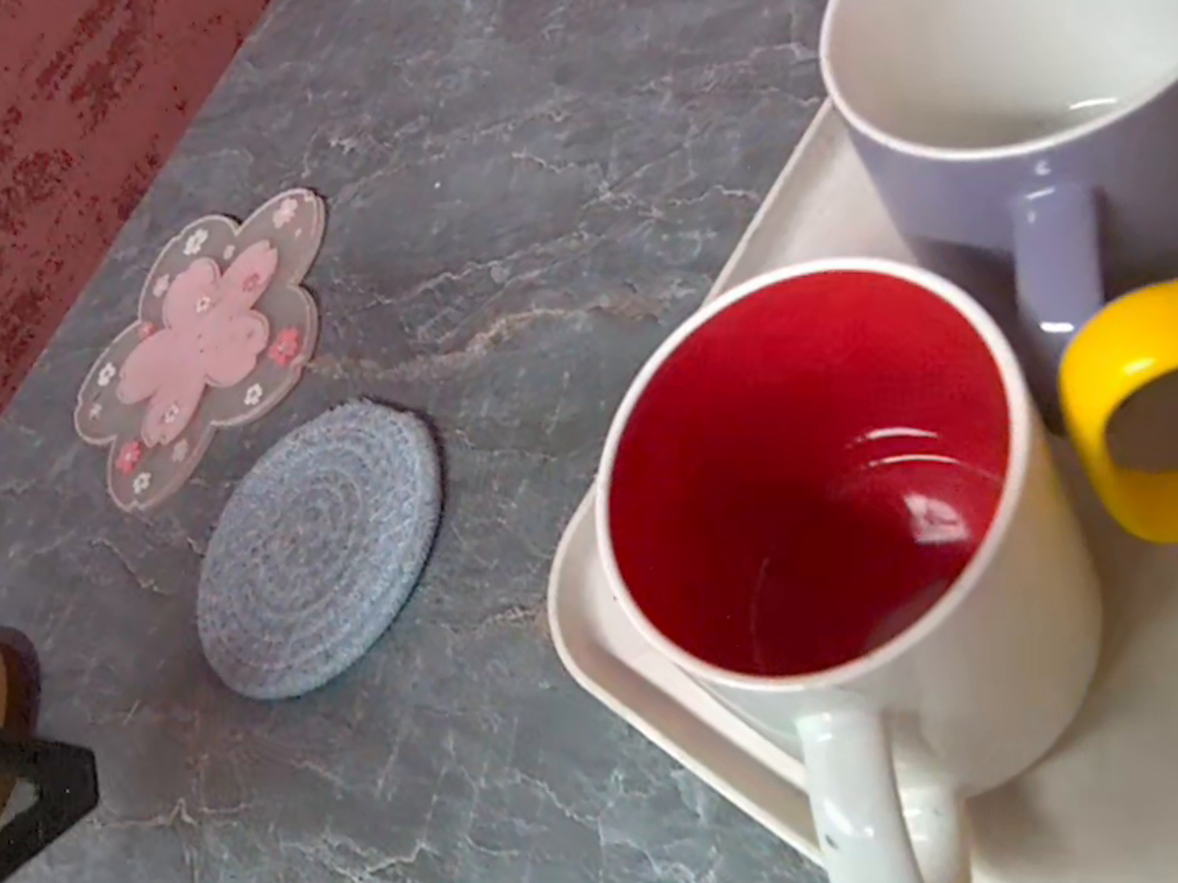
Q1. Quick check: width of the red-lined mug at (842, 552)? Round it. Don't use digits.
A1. seven centimetres

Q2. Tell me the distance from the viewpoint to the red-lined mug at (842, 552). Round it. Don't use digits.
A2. twenty-seven centimetres

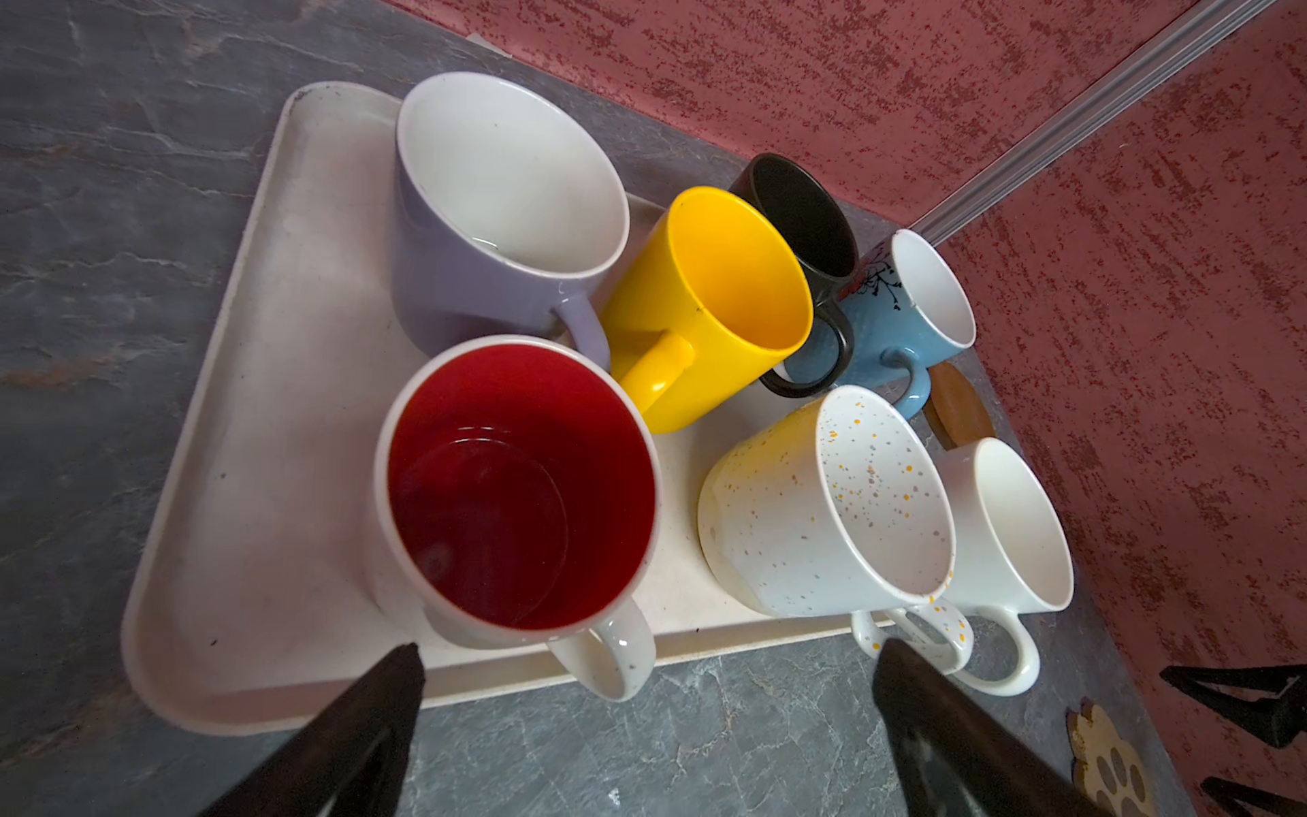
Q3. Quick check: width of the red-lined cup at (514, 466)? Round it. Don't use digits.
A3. eight centimetres

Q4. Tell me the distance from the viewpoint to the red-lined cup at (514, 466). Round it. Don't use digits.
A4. twenty centimetres

